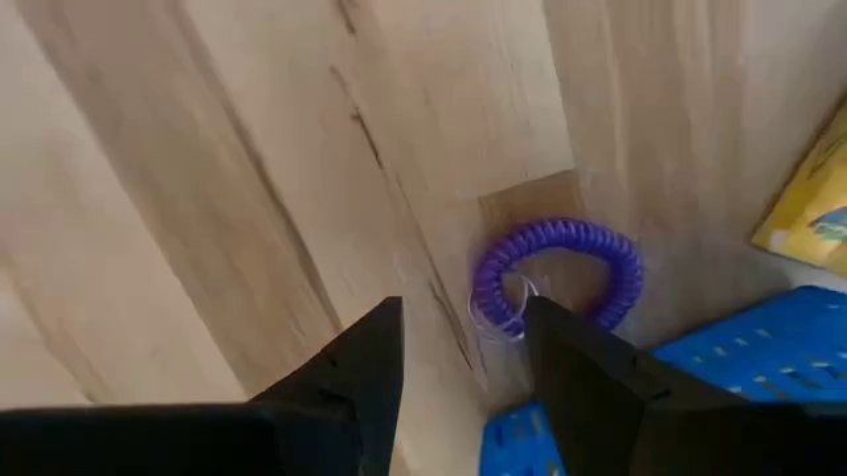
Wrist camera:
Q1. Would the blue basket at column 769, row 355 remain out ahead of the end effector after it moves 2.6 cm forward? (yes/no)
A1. No

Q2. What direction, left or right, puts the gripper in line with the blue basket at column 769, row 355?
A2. Right

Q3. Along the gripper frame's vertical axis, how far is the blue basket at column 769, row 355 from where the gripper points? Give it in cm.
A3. Down 2.3 cm

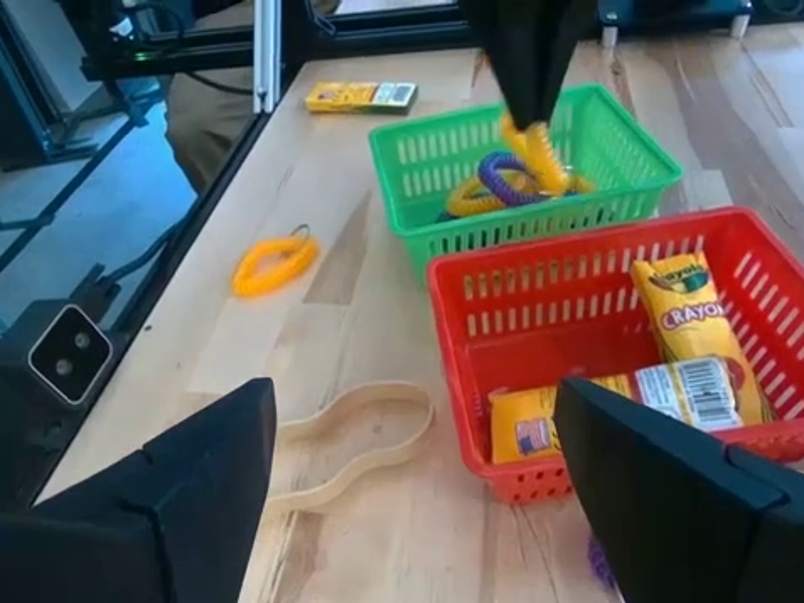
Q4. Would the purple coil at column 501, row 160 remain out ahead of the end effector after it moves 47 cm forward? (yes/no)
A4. No

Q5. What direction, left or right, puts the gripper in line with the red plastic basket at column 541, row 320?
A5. Right

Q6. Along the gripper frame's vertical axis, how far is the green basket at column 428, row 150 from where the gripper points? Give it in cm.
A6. Up 2.3 cm

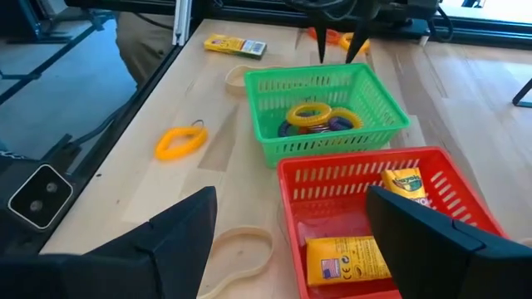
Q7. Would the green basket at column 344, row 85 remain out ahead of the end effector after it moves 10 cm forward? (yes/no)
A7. Yes

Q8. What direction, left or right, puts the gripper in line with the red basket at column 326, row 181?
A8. Right

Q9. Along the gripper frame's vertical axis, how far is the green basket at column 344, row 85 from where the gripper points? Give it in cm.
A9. Up 1.1 cm

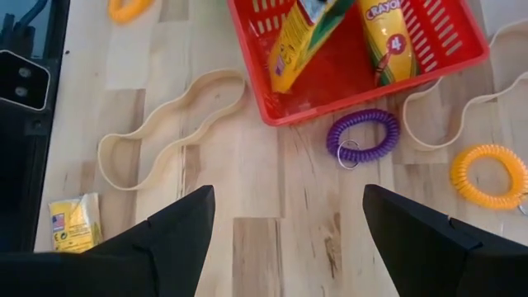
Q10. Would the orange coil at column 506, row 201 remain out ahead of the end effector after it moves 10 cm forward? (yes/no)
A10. No

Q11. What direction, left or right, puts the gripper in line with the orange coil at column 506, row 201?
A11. Right

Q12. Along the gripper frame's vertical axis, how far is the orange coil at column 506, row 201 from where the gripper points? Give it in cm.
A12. Down 5.1 cm

